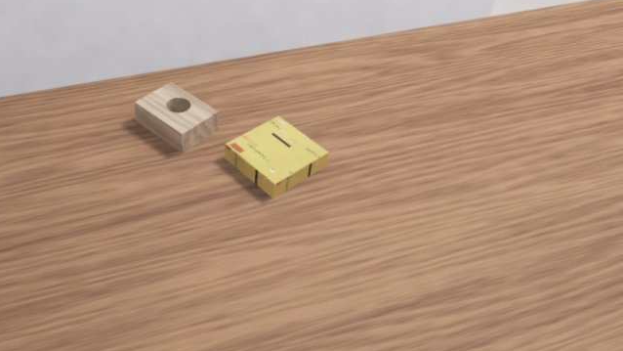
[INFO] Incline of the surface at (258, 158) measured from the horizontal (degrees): 0
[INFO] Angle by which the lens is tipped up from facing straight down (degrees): 47
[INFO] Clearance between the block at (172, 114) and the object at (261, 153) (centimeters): 3.9
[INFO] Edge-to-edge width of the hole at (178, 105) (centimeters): 2.9
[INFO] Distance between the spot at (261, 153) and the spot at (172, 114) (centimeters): 11.3
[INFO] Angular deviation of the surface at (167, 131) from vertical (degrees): 1
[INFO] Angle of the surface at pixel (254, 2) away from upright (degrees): 0
